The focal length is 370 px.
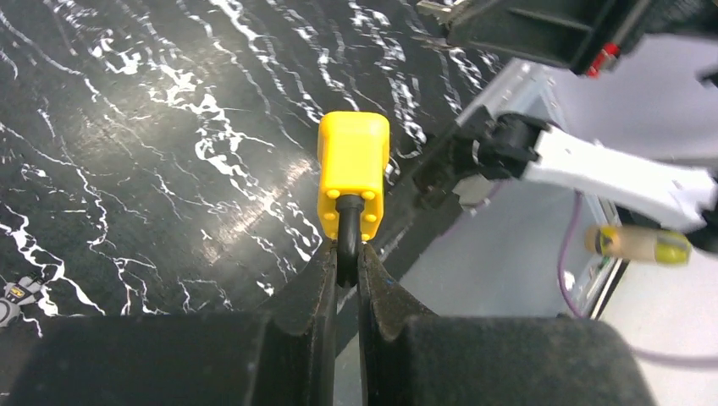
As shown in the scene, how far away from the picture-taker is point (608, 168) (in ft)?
1.470

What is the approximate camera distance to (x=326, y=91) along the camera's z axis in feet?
1.604

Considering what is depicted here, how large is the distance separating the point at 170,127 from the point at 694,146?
0.812 m

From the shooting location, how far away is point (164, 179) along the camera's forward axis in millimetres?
400

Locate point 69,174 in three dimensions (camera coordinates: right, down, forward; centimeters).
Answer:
(-27.9, -3.1, 35.7)

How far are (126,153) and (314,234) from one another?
23.7 centimetres

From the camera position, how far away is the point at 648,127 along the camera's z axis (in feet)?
2.134

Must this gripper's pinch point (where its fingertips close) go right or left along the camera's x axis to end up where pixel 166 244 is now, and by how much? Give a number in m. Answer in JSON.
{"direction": "left", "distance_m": 0.204}

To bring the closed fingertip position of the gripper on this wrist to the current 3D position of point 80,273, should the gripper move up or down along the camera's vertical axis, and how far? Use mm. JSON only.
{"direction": "down", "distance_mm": 50}

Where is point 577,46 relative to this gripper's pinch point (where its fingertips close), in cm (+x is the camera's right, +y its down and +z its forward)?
(13.7, -11.3, 6.6)

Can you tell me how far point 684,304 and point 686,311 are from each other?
0.164ft

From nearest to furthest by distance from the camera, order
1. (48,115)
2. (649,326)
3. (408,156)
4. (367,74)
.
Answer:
1. (48,115)
2. (367,74)
3. (408,156)
4. (649,326)

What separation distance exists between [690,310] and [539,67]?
7.336ft

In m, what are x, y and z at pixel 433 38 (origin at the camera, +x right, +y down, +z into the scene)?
(0.127, -0.264, 0.571)

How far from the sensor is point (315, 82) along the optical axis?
479 mm

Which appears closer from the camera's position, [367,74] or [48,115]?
[48,115]

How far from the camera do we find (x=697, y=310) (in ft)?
6.701

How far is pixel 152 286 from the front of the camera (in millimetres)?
400

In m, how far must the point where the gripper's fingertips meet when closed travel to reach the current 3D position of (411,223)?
0.435

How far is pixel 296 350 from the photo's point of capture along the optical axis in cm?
4.4

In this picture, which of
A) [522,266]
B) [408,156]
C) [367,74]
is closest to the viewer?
[367,74]

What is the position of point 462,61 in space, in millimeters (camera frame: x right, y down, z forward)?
(184, -242, 607)

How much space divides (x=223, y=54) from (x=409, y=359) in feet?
1.504

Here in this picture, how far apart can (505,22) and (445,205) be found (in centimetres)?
42.2

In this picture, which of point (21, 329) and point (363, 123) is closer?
point (363, 123)

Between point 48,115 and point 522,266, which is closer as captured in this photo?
point 48,115

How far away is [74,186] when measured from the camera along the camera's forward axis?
359 millimetres
